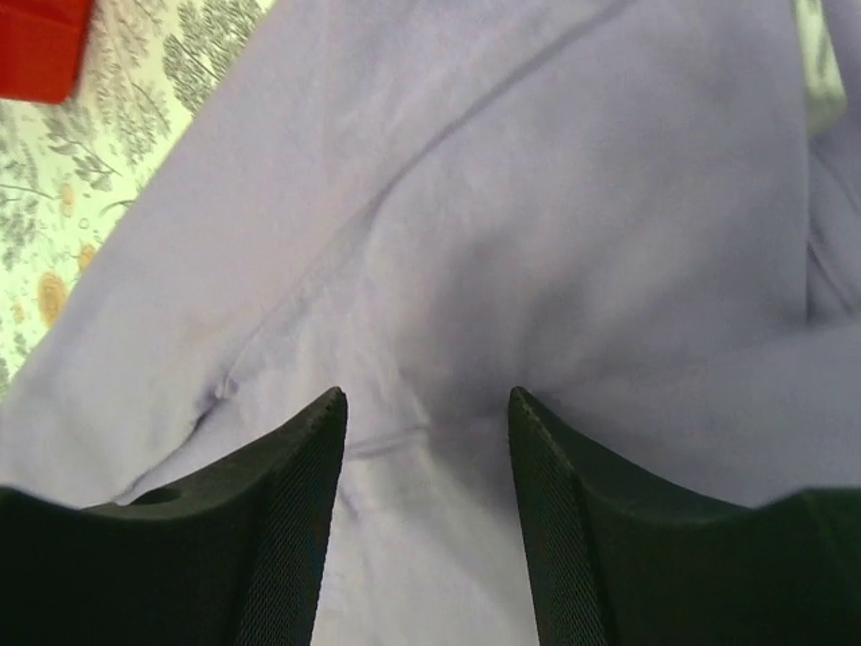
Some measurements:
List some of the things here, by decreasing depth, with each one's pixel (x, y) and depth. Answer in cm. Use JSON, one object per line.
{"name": "red plastic object", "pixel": [42, 42], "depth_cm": 23.1}
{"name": "gray cloth", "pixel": [624, 214], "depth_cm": 13.2}

